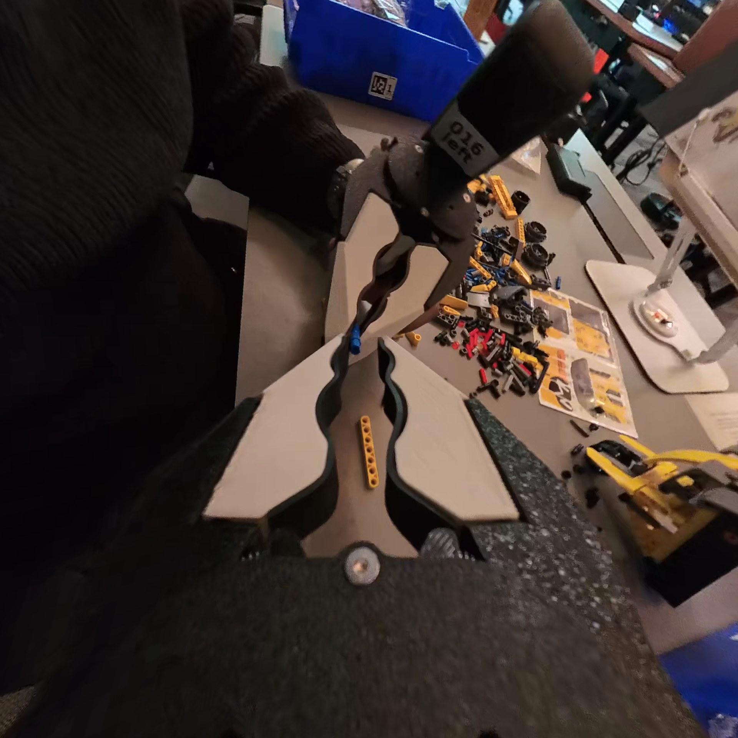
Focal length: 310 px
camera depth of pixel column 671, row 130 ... 405 millimetres.
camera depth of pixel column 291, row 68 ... 500 millimetres.
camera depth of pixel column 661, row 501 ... 246 millimetres.
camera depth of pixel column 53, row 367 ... 165 millimetres.
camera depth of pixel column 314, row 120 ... 283 millimetres.
